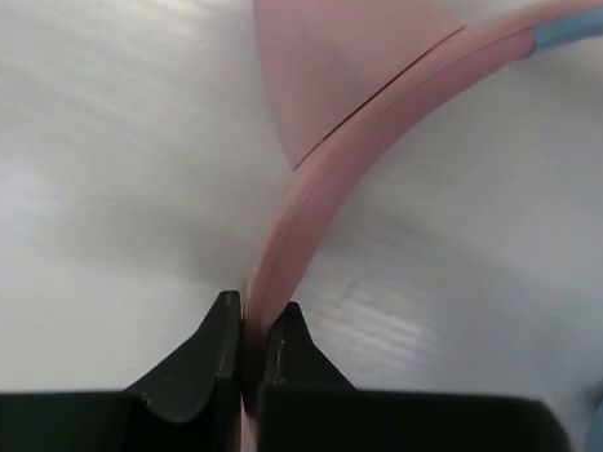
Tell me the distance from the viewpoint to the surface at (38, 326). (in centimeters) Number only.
16.6

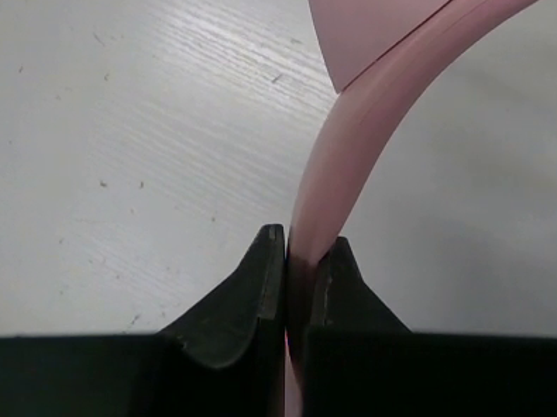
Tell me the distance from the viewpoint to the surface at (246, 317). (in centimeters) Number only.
8.6

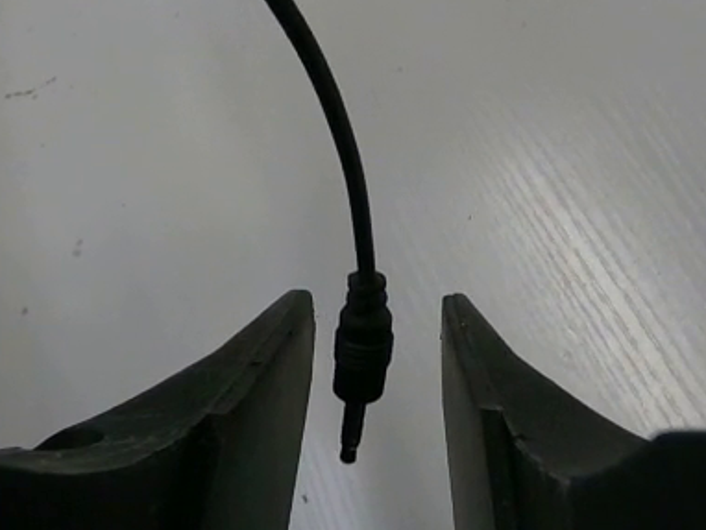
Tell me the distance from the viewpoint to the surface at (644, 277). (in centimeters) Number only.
23.2

